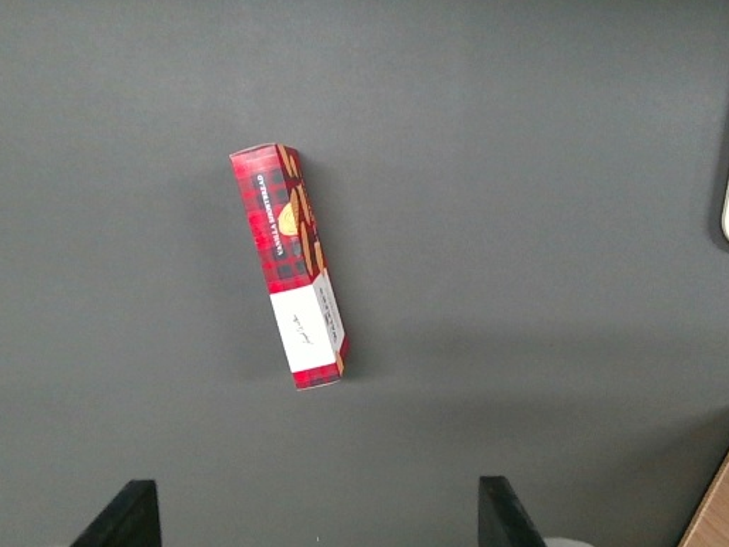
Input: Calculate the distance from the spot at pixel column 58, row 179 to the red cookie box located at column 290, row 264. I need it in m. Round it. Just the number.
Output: 0.28
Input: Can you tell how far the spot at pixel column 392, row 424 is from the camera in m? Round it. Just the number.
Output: 0.60
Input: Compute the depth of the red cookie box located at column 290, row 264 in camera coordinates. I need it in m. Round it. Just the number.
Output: 0.48
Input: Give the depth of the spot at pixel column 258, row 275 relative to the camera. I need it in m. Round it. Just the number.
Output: 0.58
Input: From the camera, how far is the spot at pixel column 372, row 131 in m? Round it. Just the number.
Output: 0.55
